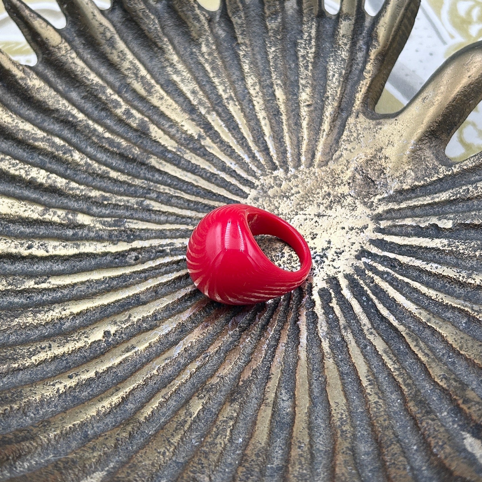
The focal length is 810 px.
depth of the red resin ring
Report lengths in m. Answer in JSON. Answer: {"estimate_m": 0.19}
Does a 0.01 m opening suffice to grasp the red resin ring across its width? Answer in JSON. Answer: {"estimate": false}
